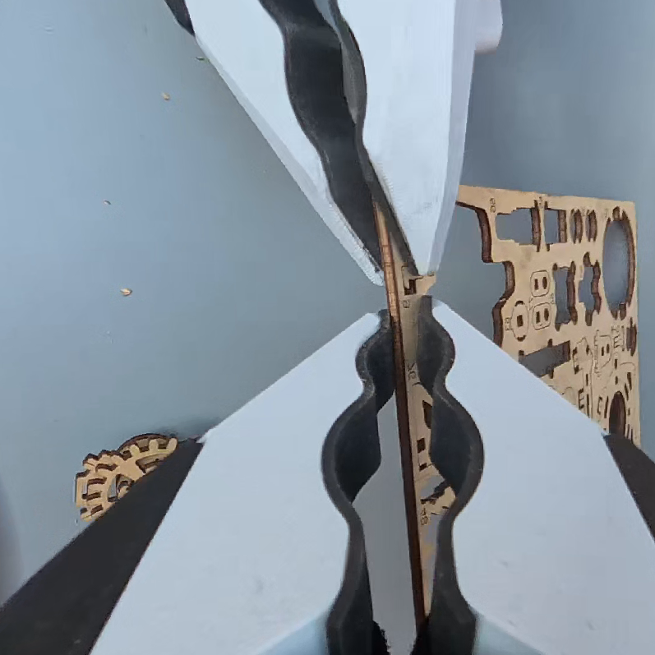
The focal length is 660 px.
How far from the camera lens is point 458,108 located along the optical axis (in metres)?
0.12

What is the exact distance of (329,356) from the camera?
0.12 m

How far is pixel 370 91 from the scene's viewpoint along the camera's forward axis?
0.12m

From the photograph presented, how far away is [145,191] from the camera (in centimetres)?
24.7

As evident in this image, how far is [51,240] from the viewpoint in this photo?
0.25 meters

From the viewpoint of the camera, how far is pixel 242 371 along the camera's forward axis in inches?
10.22
